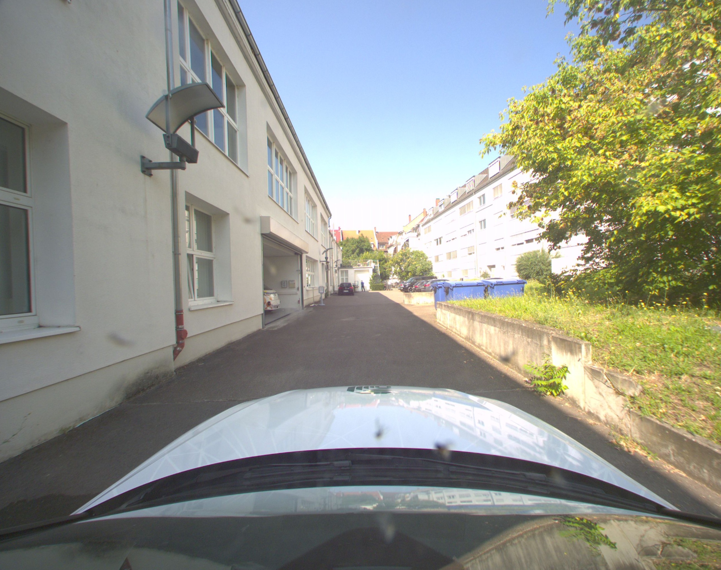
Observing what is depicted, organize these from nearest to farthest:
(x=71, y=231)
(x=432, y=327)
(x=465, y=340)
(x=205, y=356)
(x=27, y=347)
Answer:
(x=27, y=347), (x=71, y=231), (x=205, y=356), (x=465, y=340), (x=432, y=327)

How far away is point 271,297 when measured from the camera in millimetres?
13218

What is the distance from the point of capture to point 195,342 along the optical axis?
5370mm

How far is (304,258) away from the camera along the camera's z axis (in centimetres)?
1608

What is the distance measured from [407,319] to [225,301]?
618 centimetres

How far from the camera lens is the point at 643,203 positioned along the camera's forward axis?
335 cm

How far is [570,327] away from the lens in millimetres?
3781

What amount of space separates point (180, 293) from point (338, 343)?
3.60m

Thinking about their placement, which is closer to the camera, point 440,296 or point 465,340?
point 465,340

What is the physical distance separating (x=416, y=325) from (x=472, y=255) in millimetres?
32004

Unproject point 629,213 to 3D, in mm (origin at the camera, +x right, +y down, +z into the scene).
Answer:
(3206, -836, 3276)

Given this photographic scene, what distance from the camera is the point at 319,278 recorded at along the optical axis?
21.3m

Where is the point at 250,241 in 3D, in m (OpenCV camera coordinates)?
(-3.49, -1.24, 8.17)

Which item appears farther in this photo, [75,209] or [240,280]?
[240,280]

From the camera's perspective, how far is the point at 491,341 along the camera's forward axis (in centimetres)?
518

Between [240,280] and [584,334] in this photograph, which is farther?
[240,280]

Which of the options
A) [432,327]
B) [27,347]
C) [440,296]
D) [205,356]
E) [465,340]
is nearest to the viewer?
[27,347]

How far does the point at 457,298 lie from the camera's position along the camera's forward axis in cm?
890

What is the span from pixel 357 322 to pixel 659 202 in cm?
852

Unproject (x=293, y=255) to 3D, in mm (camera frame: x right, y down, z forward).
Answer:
(-3970, -1545, 14904)

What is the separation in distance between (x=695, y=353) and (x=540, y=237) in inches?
216

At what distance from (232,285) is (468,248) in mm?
36647

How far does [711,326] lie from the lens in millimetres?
3446
